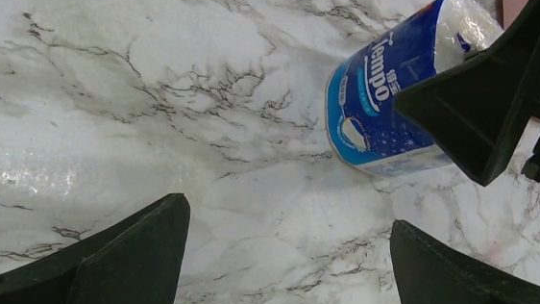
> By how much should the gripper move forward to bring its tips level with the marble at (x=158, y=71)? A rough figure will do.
13 cm
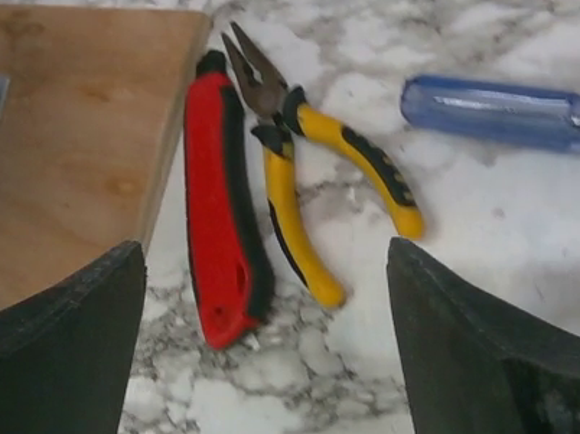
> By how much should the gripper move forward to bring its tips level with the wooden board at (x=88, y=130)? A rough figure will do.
17 cm
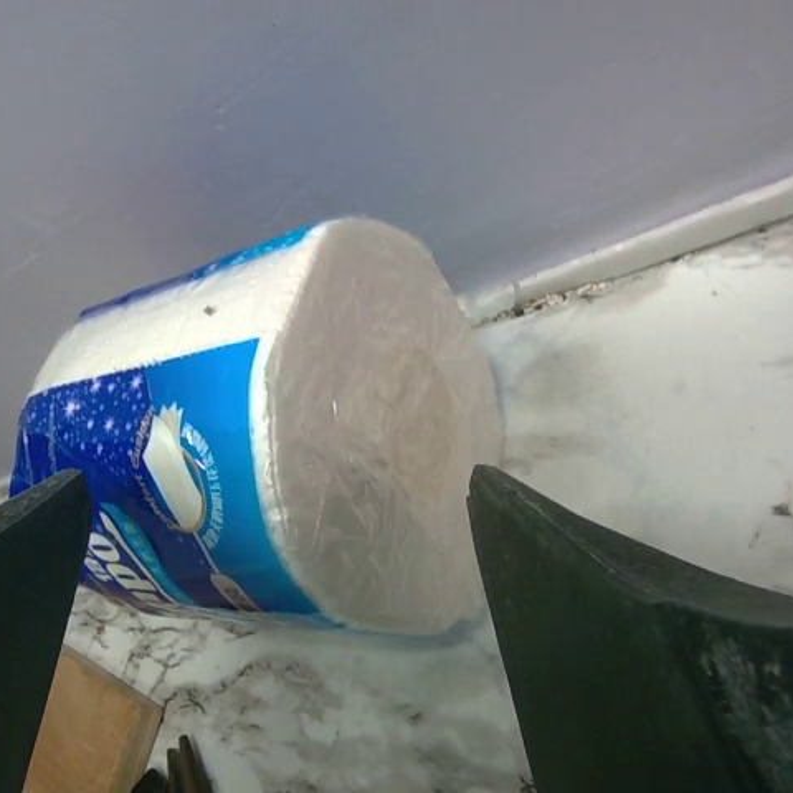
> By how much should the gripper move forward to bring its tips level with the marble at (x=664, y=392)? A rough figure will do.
4 cm
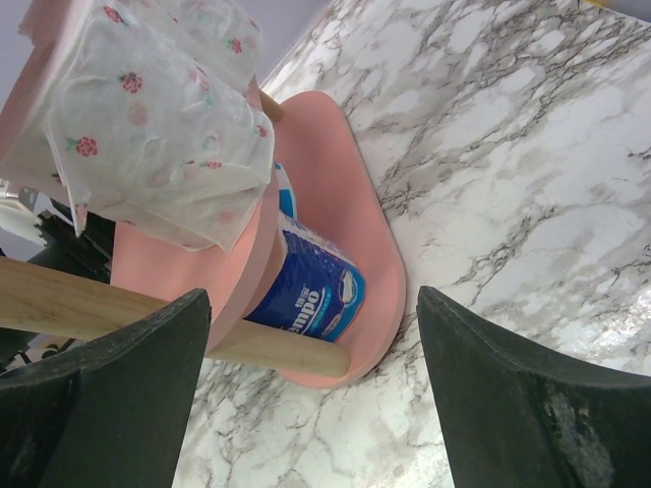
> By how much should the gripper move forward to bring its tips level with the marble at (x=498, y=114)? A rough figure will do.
26 cm
